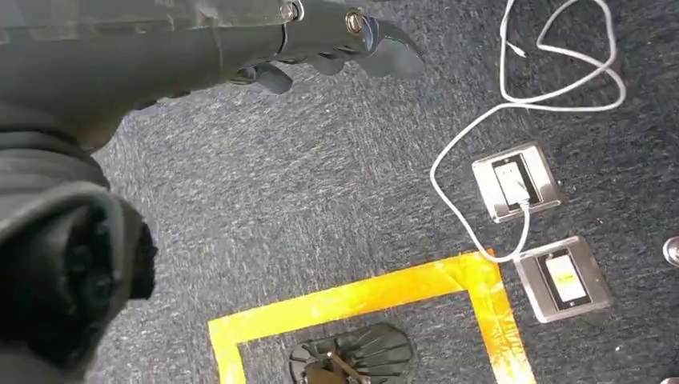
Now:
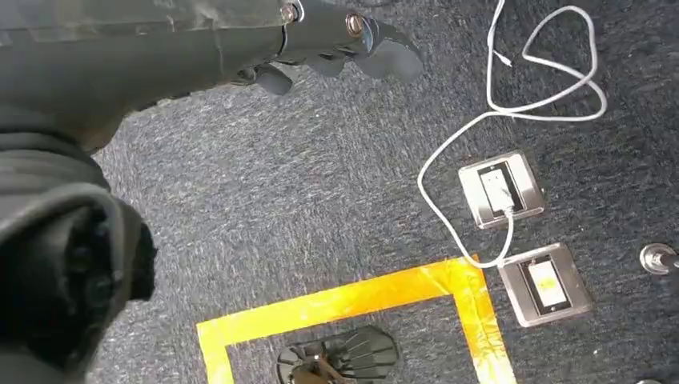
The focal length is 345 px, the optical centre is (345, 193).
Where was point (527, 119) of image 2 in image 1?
[542, 110]
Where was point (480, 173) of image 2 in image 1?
[494, 166]
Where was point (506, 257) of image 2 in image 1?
[522, 251]
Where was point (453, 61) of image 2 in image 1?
[465, 53]
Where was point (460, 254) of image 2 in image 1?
[475, 249]
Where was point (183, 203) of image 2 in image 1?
[194, 201]
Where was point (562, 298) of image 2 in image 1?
[581, 292]
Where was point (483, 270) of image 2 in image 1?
[498, 265]
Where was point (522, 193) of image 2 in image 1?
[538, 185]
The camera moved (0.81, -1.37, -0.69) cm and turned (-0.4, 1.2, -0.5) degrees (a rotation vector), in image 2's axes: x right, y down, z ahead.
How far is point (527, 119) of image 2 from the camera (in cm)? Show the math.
Match in image 1: (542, 110)
Lens distortion: small
Corrected for the turn = (542, 110) rotated by (0.4, -1.2, 0.5) degrees = (534, 110)
Shift in y = 110 - 119 = -9 px, too small to triangulate
Depth: about 59.3 cm
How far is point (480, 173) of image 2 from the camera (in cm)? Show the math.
Match in image 1: (494, 166)
Lens distortion: small
Corrected for the turn = (494, 166) rotated by (0.4, -1.2, 0.5) degrees = (486, 165)
Shift in y = 165 - 173 = -8 px, too small to triangulate
Depth: about 60.5 cm
